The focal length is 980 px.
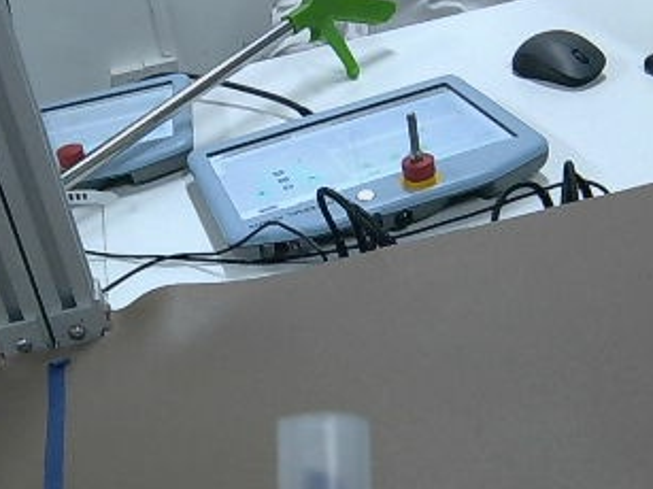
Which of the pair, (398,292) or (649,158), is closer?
(398,292)

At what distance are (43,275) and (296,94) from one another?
2.109ft

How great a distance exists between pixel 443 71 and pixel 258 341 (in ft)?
2.19

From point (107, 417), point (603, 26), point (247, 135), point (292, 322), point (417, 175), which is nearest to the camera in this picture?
point (107, 417)

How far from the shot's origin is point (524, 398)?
0.49 m

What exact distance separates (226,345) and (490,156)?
404mm

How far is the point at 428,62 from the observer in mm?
1178

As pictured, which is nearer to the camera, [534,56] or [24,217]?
[24,217]

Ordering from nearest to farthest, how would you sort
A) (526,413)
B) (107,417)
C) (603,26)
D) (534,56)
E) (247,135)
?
(526,413) → (107,417) → (247,135) → (534,56) → (603,26)

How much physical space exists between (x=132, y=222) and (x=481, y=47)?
49.2 centimetres

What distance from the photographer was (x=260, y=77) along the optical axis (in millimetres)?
1225

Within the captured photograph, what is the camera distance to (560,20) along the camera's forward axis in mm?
1232

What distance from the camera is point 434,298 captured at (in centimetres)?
58.0

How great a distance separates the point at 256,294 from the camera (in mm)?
611

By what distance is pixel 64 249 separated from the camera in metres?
0.56

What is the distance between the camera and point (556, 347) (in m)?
0.53

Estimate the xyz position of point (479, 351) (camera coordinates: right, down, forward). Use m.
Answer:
(0.081, 0.057, 0.531)

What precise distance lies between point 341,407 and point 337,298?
0.328 feet

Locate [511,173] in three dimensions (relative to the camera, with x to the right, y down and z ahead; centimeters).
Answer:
(16.1, -6.2, 87.5)

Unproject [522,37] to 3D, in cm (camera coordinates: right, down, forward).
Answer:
(23.4, -25.0, 121.1)

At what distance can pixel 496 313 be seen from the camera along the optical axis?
0.56 metres

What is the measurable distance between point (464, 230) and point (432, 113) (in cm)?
36.7

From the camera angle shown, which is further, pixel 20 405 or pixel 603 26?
pixel 603 26
